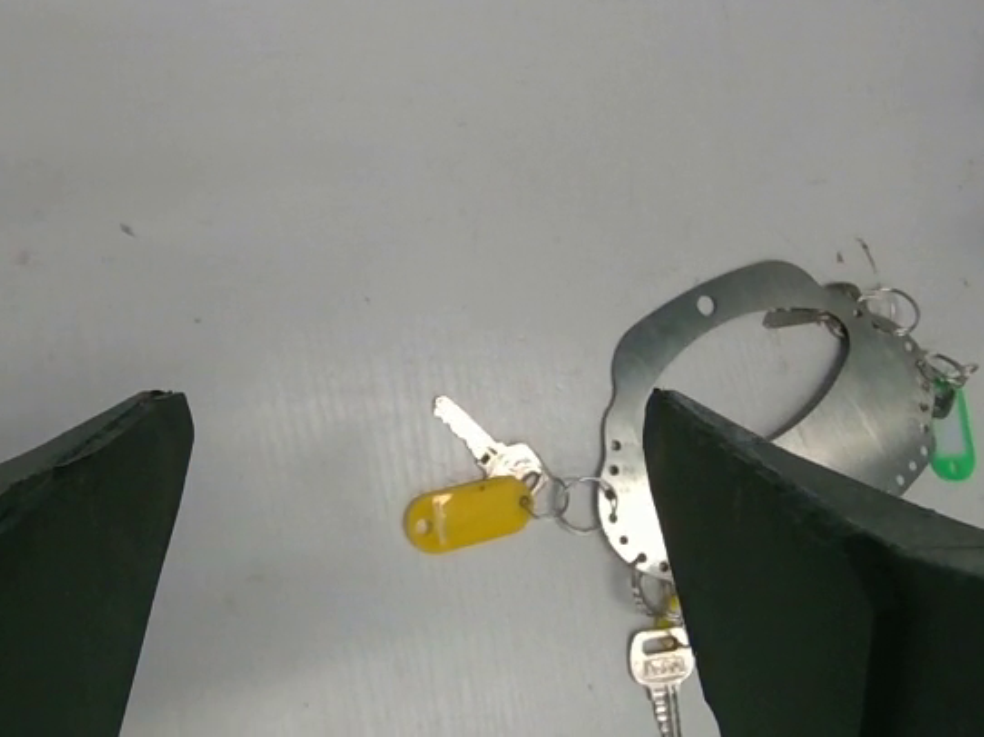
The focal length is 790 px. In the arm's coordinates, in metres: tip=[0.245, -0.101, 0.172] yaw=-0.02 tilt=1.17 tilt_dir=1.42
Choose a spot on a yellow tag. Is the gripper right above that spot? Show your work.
Yellow tag: at (465, 514)
Where the gripper would land: (296, 463)
Gap right in the picture ≈ 0.062 m
Gap up in the picture ≈ -0.017 m
Picture right, in the arm's axes = (cos(yaw), sin(yaw)) = (cos(-0.02), sin(-0.02)) = (1.000, -0.020)
Picture up, in the arm's axes = (-sin(yaw), cos(yaw)) = (0.020, 1.000)
Move = gap right · picture right + gap up · picture up = 0.062 · (1.000, -0.020) + (-0.017) · (0.020, 1.000) = (0.062, -0.018) m
Target = tip + move = (0.245, -0.101) + (0.062, -0.018) = (0.307, -0.119) m
Distance to move = √(0.062² + (-0.018)²) = 0.065 m
Lined up (within 0.02 m)? 0.065 ≥ 0.02, so no
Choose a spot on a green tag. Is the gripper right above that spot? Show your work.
Green tag: at (952, 463)
Where the gripper would land: (296, 463)
Gap right in the picture ≈ 0.286 m
Gap up in the picture ≈ 0.007 m
Picture right, in the arm's axes = (cos(yaw), sin(yaw)) = (cos(-0.02), sin(-0.02)) = (1.000, -0.020)
Picture up, in the arm's axes = (-sin(yaw), cos(yaw)) = (0.020, 1.000)
Move = gap right · picture right + gap up · picture up = 0.286 · (1.000, -0.020) + 0.007 · (0.020, 1.000) = (0.286, 0.001) m
Target = tip + move = (0.245, -0.101) + (0.286, 0.001) = (0.531, -0.100) m
Distance to move = √(0.286² + 0.001²) = 0.286 m
Lined up (within 0.02 m)? 0.286 ≥ 0.02, so no
